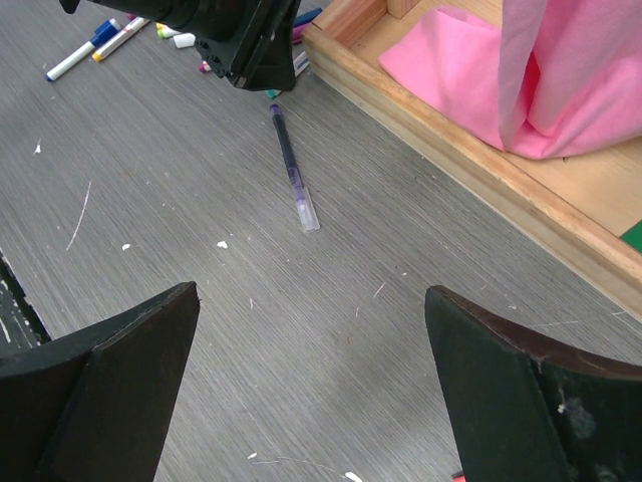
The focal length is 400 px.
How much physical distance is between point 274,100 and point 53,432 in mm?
386

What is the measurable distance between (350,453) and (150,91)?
16.76 inches

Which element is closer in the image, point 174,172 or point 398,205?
point 398,205

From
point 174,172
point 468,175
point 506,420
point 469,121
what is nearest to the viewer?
point 506,420

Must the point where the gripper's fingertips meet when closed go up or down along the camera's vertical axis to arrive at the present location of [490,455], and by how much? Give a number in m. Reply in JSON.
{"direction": "down", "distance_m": 0.033}

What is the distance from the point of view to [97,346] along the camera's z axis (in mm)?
86

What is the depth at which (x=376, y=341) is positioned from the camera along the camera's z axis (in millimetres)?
323

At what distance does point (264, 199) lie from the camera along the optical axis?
38.0 cm

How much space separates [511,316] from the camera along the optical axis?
1.002 ft

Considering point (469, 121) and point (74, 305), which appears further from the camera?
point (74, 305)

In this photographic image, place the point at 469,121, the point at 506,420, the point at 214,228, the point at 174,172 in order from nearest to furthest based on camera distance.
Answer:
the point at 506,420 → the point at 469,121 → the point at 214,228 → the point at 174,172

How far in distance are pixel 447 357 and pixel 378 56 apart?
1.136 ft

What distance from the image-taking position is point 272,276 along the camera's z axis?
1.171 ft

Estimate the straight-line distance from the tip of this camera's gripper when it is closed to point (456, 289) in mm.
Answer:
207

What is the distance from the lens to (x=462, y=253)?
0.326 metres

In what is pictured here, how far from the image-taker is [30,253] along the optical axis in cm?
42.5

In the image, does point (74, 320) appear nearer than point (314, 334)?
No

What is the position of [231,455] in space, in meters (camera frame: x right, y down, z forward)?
(-0.070, 0.173, 0.323)

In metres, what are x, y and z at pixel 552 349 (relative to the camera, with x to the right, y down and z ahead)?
(0.050, 0.022, 0.083)

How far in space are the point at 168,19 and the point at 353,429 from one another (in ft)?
1.081

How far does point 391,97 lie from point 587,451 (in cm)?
30.1

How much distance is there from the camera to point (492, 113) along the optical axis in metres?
0.332

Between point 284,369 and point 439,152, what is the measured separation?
223 mm

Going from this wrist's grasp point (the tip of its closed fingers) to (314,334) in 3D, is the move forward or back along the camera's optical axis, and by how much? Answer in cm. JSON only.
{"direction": "forward", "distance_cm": 18.6}

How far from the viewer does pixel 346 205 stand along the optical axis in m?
0.360

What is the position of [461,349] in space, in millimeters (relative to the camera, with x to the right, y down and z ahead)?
(42, 30, 113)

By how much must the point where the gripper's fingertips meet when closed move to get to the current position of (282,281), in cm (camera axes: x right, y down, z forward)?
(-2.8, 1.4, 20.4)
